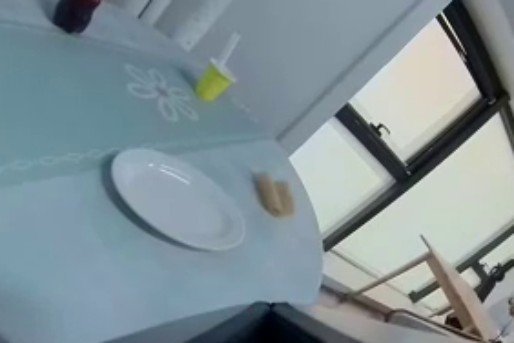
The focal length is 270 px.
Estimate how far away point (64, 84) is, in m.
0.295
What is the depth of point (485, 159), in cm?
173.9
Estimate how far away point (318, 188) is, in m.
1.784
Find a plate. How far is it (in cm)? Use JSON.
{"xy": [175, 199], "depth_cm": 30.7}
